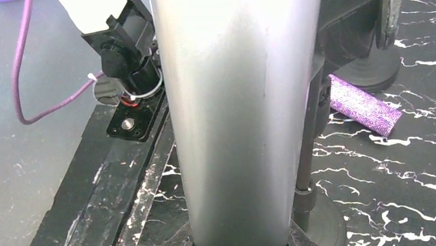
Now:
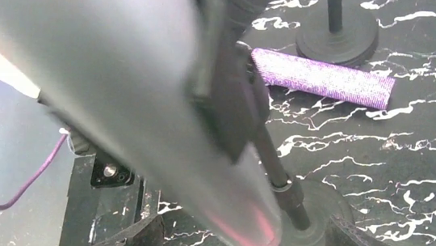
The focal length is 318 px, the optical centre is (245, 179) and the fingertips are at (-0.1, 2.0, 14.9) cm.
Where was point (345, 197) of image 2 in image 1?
[333, 203]
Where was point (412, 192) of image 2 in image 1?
[389, 213]
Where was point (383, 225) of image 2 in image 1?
[358, 234]
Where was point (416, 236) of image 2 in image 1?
out of view
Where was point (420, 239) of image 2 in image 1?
out of view
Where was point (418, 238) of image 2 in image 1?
out of view
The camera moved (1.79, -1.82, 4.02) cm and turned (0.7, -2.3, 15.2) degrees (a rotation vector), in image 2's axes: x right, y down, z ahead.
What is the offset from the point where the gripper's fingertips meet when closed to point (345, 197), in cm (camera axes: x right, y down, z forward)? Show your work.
Match in image 1: (333, 203)
Lens distortion: small
Corrected for the turn = (333, 203) rotated by (-0.7, 2.3, -15.2) degrees = (351, 181)
Shift in y = 181 - 197 = -16 px
Pixels from centre = 181 - 179 = 2 px
Depth = (focal length × move down - pixels from centre × move ahead) / shift = (318 × (-1.82) - 2 × 4.02) / (-16) = (-578.76 - 8.04) / (-16) = -586.8 / (-16) = 36.7 cm
Right of the camera = (x - centre x) × depth / focal length = (345 - 245) × 36.7 / 318 = 11.5 cm
Down from the camera = (y - centre y) × depth / focal length = (197 - 179) × 36.7 / 318 = 2.1 cm
From the fingertips = (right, down, depth) - fingertips = (11.5, 2.1, 36.7) - (-0.1, 2.0, 14.9) = (11.6, 0.1, 21.8) cm
If I closed now, would that point be between the fingertips? no
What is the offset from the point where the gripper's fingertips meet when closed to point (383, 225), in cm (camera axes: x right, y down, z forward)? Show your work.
Match in image 1: (358, 234)
Lens distortion: small
Corrected for the turn = (358, 234) rotated by (-0.7, 2.3, -15.2) degrees = (384, 205)
Shift in y = 205 - 225 = -20 px
Pixels from centre = 205 - 179 = 26 px
Depth = (focal length × move down - pixels from centre × move ahead) / shift = (318 × (-1.82) - 26 × 4.02) / (-20) = (-578.76 - 104.52) / (-20) = -683.28 / (-20) = 34.2 cm
Right of the camera = (x - centre x) × depth / focal length = (383 - 245) × 34.2 / 318 = 14.8 cm
Down from the camera = (y - centre y) × depth / focal length = (225 - 179) × 34.2 / 318 = 4.9 cm
From the fingertips = (right, down, depth) - fingertips = (14.8, 4.9, 34.2) - (-0.1, 2.0, 14.9) = (14.9, 2.9, 19.3) cm
If I closed now, would that point be between the fingertips? no
